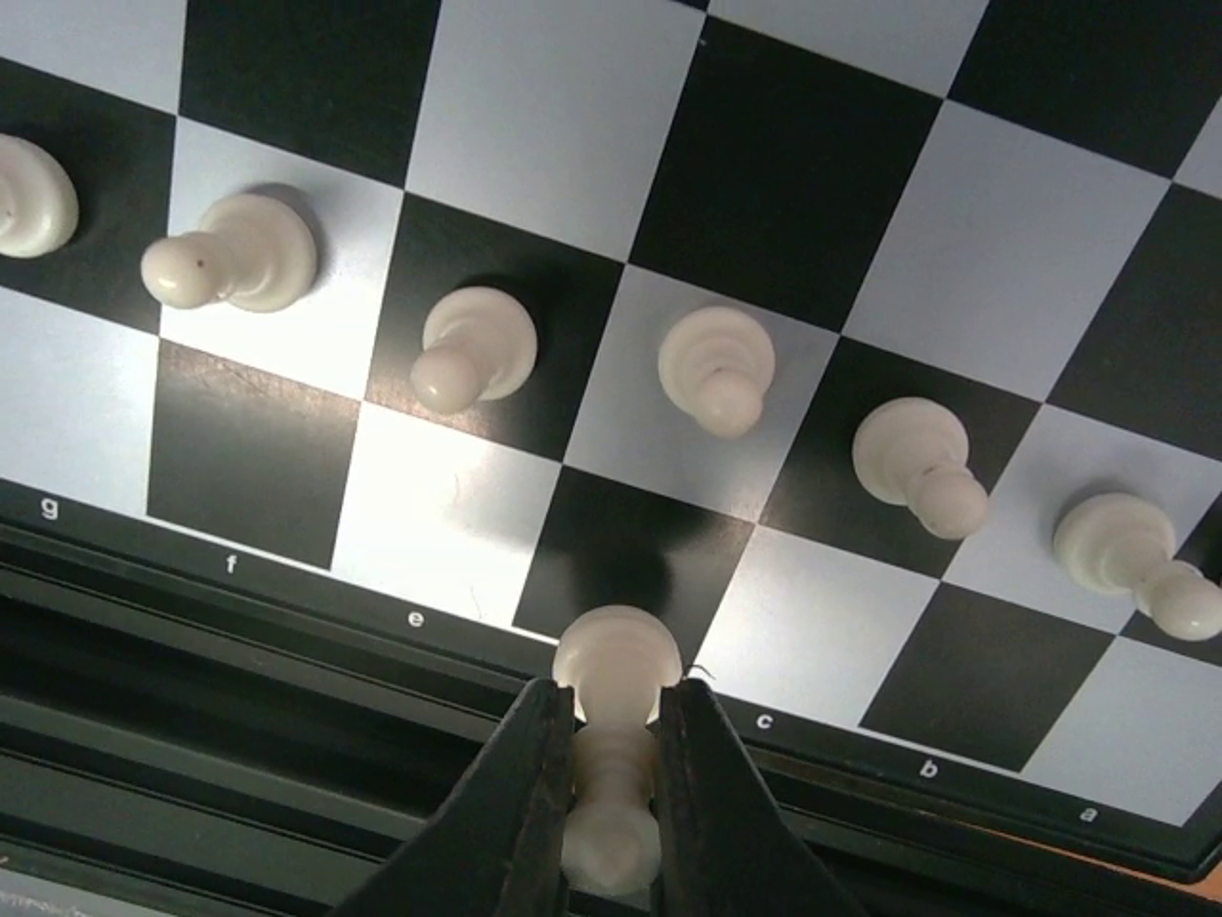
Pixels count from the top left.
The real-world width of the cream-white pawn at x=249, y=258 is close to 22 mm.
The distance from the camera to the cream-white pawn at x=249, y=258 is 94 mm.
The depth of the board at x=957, y=199 is 97 mm.
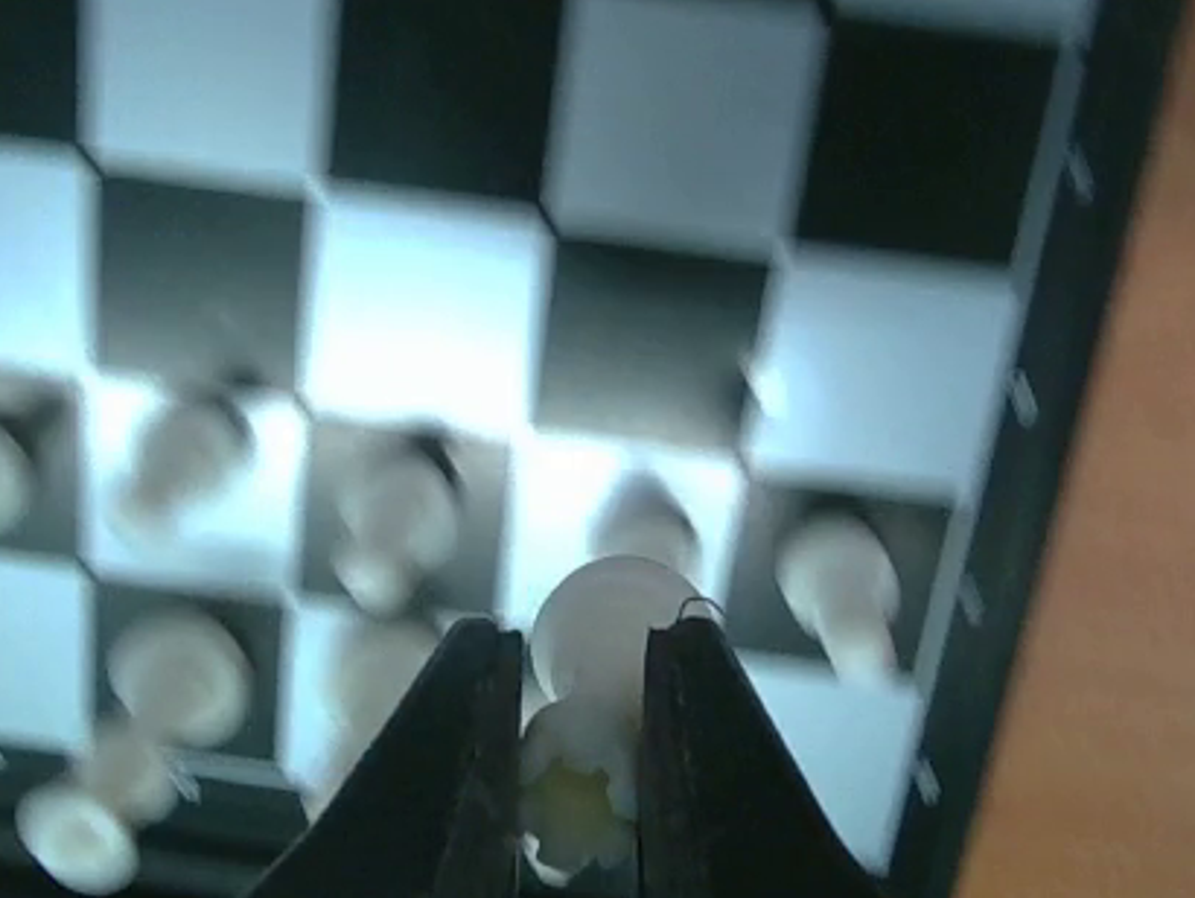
The distance from the camera to the cream-white pawn at x=837, y=575 is 157 mm.
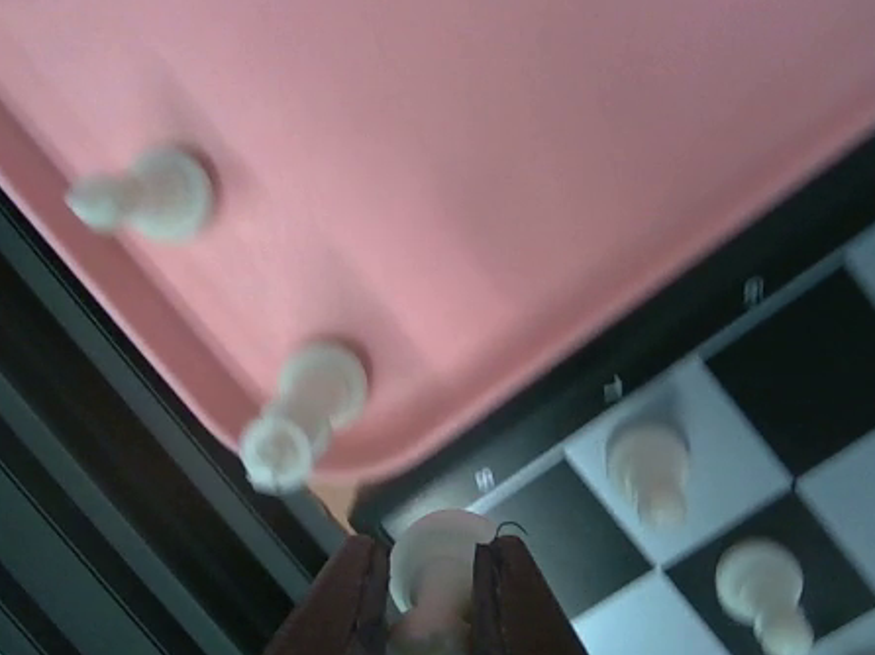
The distance from the camera to the cream-white rook at x=760, y=579 is 144 mm.
